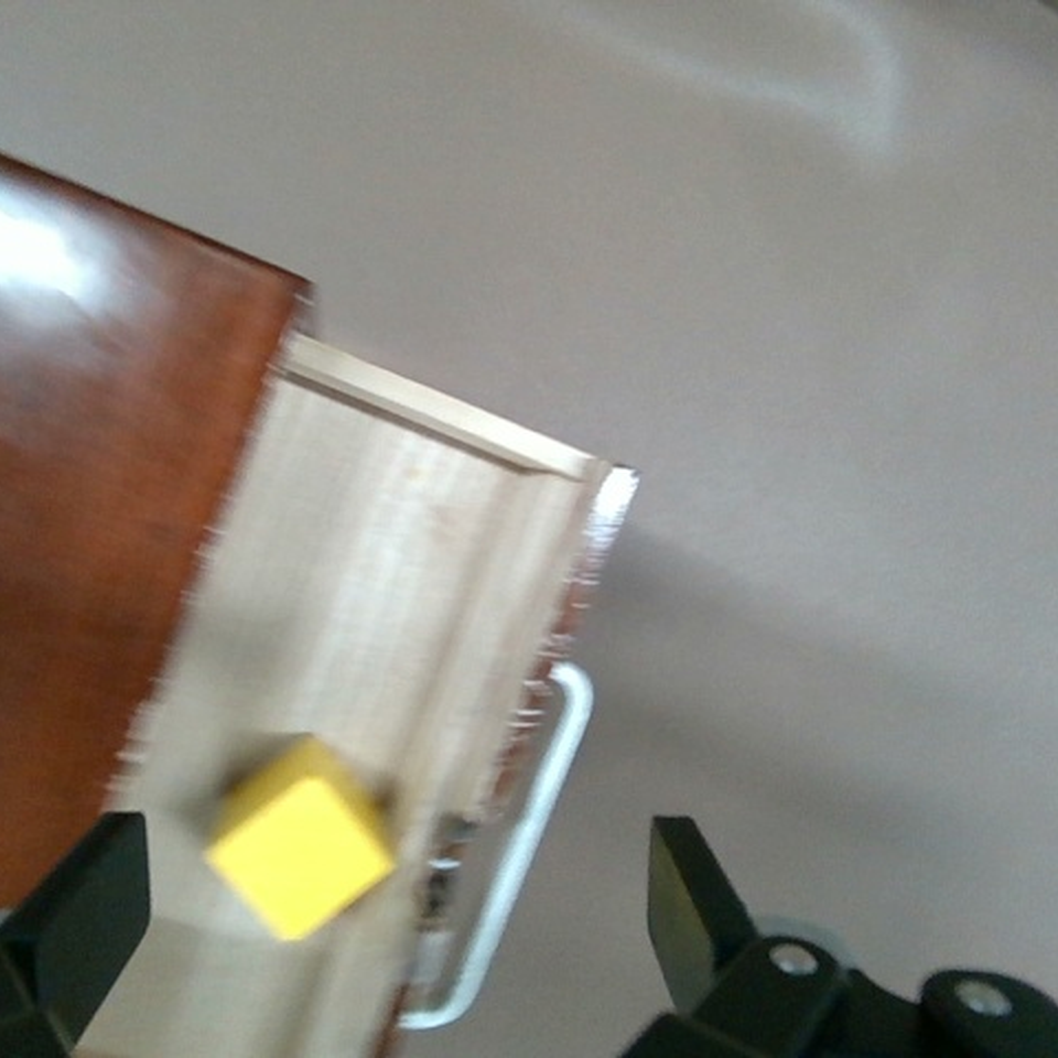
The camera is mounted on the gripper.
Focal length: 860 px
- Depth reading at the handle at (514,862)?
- 35.9 cm
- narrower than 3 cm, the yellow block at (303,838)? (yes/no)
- No
